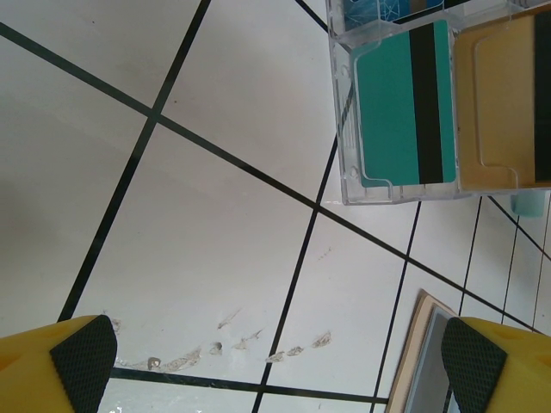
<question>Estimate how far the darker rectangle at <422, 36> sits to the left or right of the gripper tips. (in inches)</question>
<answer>right 3.1</answer>
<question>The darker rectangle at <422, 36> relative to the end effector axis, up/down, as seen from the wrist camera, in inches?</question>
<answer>up 2.9</answer>
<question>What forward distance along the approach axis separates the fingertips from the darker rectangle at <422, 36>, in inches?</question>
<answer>5.3</answer>
